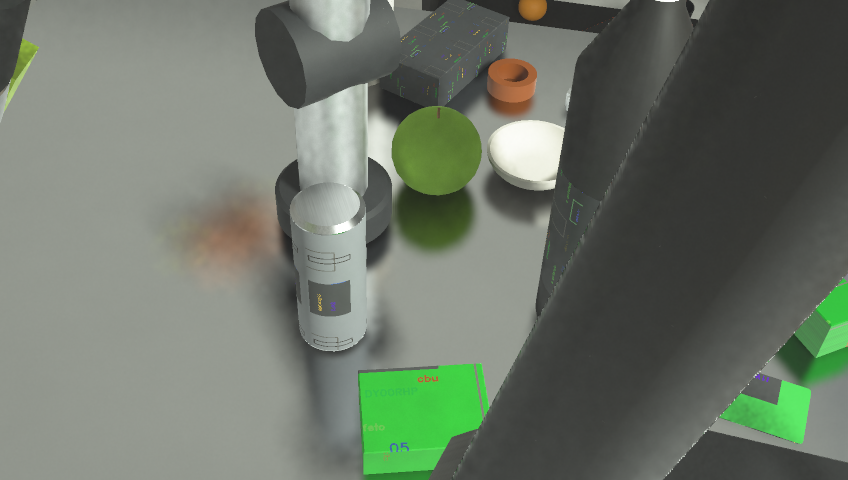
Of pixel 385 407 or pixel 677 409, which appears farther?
pixel 385 407

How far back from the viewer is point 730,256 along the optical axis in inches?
10.31

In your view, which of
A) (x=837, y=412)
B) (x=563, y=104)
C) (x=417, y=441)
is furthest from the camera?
(x=563, y=104)

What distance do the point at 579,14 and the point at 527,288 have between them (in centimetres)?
165.5

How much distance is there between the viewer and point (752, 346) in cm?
28.9

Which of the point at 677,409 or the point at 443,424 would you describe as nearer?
the point at 677,409

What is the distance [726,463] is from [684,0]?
12.74 inches

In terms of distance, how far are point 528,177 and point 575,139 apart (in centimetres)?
25.6

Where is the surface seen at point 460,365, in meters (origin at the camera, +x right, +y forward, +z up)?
(0.027, 0.736, -0.092)

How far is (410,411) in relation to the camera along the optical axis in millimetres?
705

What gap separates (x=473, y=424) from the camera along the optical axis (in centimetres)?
69.9

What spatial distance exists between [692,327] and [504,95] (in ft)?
2.433

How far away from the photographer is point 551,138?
949 millimetres

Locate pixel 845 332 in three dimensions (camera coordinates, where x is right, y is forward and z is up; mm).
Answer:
(327, 777, -72)

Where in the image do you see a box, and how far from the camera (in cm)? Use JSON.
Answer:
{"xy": [447, 52], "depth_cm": 99.7}

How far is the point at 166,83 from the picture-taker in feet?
3.323

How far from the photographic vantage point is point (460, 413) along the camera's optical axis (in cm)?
70.5

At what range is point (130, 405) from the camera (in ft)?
2.407
